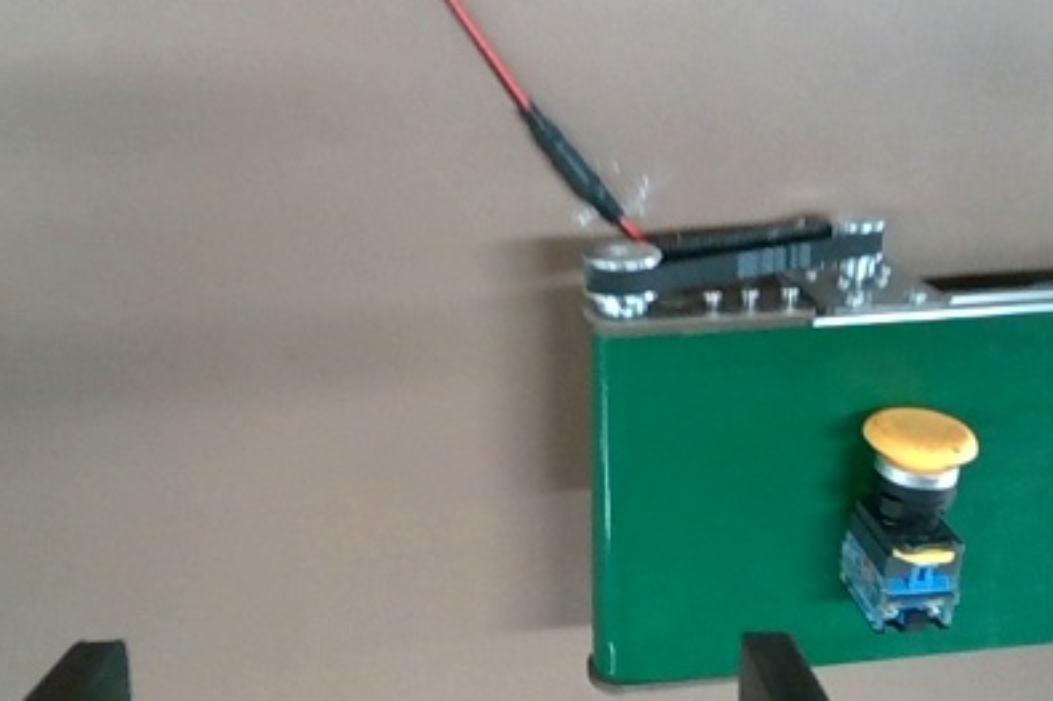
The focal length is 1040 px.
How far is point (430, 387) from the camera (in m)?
0.440
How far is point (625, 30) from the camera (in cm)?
40.5
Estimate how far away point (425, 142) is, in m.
0.409
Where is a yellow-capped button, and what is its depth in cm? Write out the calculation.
Position in the image: (921, 443)
Endpoints: (867, 442), (977, 442)
Size in the image = 977 - 867 = 110 px
Physical size ≈ 3.9 cm
Distance from the camera = focal length × physical size / size in the image = 1040 × 3.9 / 110 = 36.9 cm
